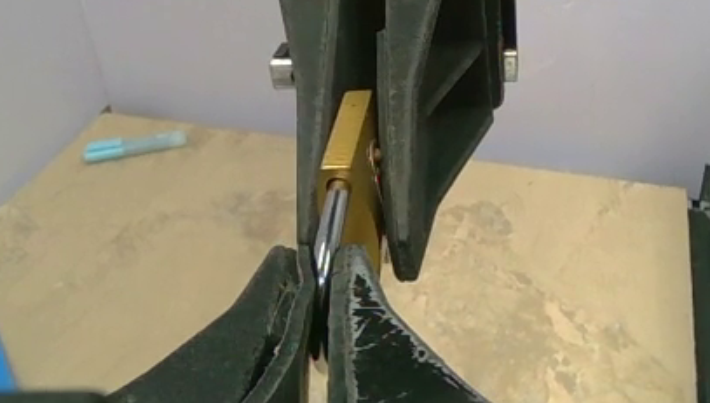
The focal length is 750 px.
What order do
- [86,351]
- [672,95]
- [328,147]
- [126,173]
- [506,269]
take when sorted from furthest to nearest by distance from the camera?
[126,173]
[672,95]
[506,269]
[86,351]
[328,147]

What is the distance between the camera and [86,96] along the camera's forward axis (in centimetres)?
94.2

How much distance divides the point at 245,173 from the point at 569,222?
0.351 metres

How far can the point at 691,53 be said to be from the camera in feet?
2.319

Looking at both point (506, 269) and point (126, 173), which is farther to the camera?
point (126, 173)

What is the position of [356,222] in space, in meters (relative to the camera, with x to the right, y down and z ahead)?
(0.000, 0.004, 0.160)

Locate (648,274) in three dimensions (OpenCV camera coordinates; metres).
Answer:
(0.264, 0.065, 0.677)

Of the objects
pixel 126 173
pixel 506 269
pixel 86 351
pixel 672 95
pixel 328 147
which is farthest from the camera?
pixel 126 173

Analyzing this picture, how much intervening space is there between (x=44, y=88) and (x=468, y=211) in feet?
1.666

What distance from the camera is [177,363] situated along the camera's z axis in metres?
0.090

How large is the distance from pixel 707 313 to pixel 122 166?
0.624 m

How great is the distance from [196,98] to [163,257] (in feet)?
0.887

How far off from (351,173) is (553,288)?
1.806ft

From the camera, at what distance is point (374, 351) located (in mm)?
93

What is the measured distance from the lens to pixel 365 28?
19.2 centimetres

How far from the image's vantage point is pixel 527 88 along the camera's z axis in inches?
30.85

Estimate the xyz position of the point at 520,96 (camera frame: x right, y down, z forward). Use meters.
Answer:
(0.176, -0.112, 0.791)

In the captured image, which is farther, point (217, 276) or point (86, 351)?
point (217, 276)

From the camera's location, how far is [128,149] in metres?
0.881

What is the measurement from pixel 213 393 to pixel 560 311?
604mm

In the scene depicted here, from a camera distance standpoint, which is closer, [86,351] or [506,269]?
[86,351]

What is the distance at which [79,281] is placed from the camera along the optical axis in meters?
0.716

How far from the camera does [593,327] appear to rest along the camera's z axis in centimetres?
63.4
